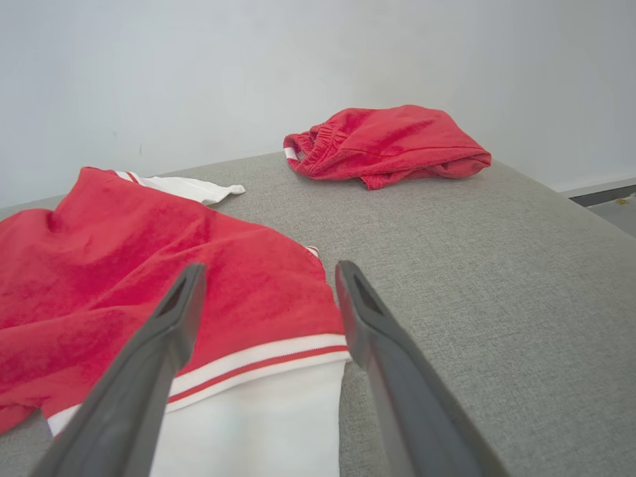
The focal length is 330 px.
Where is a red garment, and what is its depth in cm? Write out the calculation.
Pixel: (385, 146)
Endpoints: (286, 153), (476, 142)
Size in pixels = √((476 - 286)² + (153 - 142)²) = 190 px
Physical size ≈ 20.2 cm
Distance = focal length · physical size / size in pixels = 330 · 20.2 / 190 = 35.1 cm
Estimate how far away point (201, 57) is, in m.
0.542
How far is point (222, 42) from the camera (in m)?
0.535
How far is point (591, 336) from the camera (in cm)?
18.0
